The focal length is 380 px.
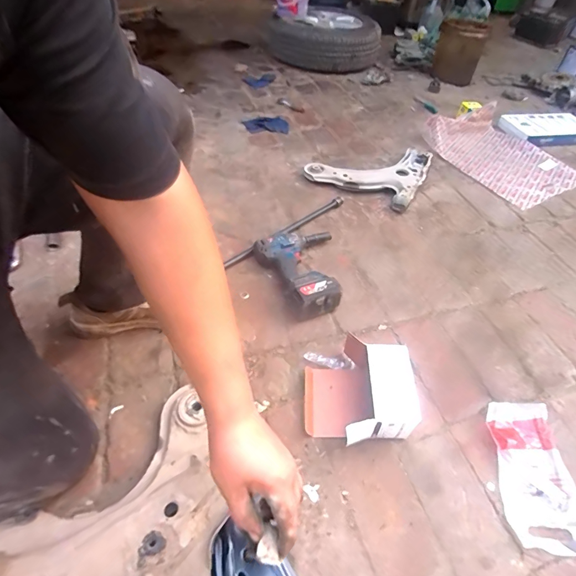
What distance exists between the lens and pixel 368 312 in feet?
2.861

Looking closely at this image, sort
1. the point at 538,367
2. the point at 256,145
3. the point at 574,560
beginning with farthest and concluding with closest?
the point at 256,145 → the point at 538,367 → the point at 574,560

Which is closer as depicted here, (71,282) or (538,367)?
(538,367)

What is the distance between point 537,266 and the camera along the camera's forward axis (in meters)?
0.997

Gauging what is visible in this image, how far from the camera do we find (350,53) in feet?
5.745

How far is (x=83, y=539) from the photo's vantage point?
1.741 ft

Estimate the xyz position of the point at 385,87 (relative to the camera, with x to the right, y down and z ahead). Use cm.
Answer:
(47.9, -98.7, 178.6)

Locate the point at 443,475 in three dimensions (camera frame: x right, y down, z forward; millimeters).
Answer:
(273, 325, 655)

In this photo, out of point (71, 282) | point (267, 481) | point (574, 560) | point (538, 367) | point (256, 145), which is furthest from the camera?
point (256, 145)

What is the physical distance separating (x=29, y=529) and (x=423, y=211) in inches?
45.46

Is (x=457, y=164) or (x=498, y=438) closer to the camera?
(x=498, y=438)

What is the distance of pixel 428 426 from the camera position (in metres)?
0.706

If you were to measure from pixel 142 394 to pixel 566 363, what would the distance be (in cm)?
87.8

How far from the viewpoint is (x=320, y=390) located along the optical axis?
75.0 centimetres

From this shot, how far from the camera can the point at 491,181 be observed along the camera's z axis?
50.61 inches

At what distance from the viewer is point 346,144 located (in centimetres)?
144.1

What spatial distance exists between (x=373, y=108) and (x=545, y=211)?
85.6 cm

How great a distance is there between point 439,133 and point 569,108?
0.935 m

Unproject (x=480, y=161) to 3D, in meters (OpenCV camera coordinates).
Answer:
(0.725, -0.478, 1.363)

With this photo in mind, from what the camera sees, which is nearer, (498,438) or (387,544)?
(387,544)

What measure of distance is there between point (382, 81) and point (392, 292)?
141.4 centimetres

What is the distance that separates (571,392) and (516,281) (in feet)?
1.005

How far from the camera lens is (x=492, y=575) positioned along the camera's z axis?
56.5 cm
